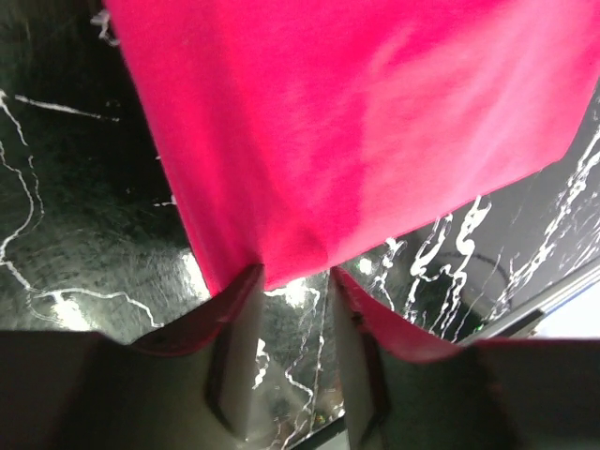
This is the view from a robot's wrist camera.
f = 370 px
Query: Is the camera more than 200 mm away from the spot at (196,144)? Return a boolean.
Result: false
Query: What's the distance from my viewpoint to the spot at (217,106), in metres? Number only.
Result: 0.10
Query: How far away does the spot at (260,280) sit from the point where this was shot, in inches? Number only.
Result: 5
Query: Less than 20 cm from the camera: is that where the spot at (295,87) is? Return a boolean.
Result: true
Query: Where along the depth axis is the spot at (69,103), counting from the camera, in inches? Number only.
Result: 4
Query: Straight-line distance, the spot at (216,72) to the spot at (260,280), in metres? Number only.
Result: 0.07
